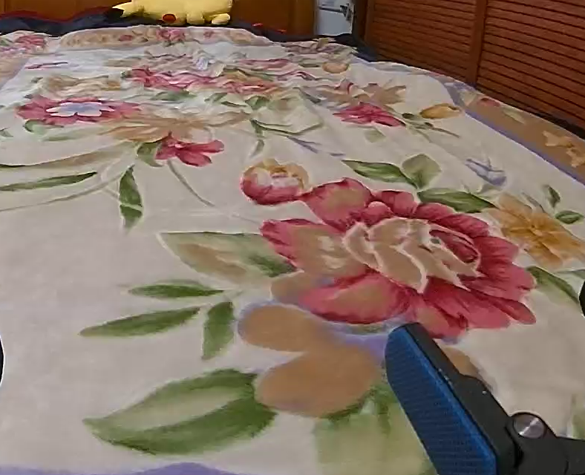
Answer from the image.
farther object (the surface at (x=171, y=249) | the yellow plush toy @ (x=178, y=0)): The yellow plush toy @ (x=178, y=0)
